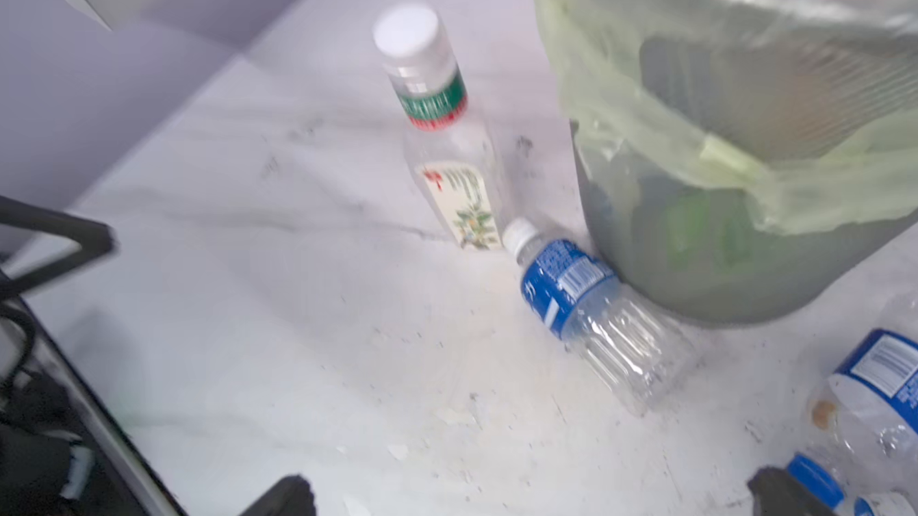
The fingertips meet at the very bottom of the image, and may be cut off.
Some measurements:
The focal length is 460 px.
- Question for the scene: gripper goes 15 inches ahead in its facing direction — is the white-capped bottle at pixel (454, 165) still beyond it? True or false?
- False
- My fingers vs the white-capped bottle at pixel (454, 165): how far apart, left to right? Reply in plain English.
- In the left-right direction, the white-capped bottle at pixel (454, 165) is displaced from the claw by 1.8 inches to the left.
